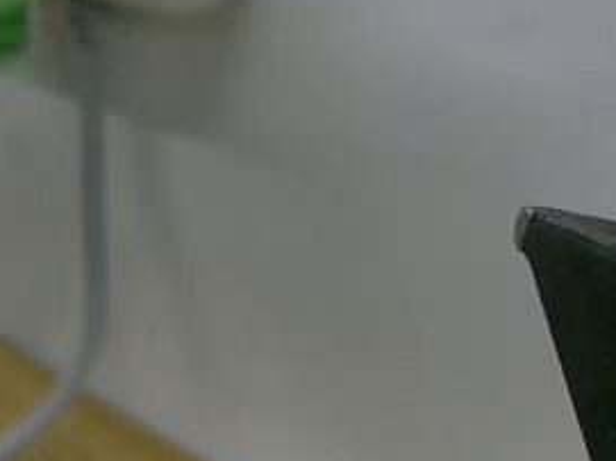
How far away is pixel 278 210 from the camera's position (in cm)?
23.5

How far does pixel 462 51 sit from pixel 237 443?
172 millimetres

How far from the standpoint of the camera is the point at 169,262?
270 mm

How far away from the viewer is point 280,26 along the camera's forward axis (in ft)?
0.664

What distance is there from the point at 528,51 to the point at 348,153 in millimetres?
48

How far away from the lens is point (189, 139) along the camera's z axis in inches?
9.09

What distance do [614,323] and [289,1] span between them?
4.94 inches

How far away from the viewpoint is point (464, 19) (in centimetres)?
18.8

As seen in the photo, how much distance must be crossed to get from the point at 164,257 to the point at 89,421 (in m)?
0.082

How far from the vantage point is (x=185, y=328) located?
0.943 ft

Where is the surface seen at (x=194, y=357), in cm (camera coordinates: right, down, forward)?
(-3.8, 4.2, 29.5)

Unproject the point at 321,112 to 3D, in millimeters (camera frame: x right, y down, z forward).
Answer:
(3, -28, 212)

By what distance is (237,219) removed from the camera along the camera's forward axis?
0.796 ft

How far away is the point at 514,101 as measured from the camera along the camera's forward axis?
0.637 ft

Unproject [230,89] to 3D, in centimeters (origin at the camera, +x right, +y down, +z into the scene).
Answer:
(-1.9, -3.4, 21.7)

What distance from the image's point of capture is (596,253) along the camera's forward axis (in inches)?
3.79
